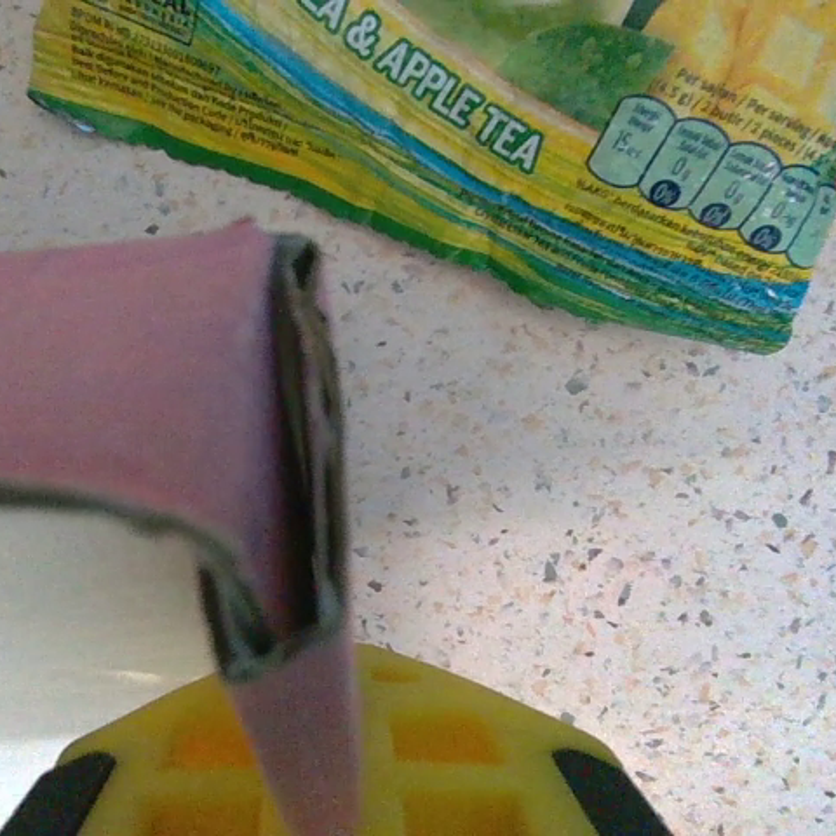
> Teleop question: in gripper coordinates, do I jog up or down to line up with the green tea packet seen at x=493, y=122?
up
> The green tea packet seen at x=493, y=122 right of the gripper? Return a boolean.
true
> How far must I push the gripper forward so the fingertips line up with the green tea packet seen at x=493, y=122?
about 1.8 in
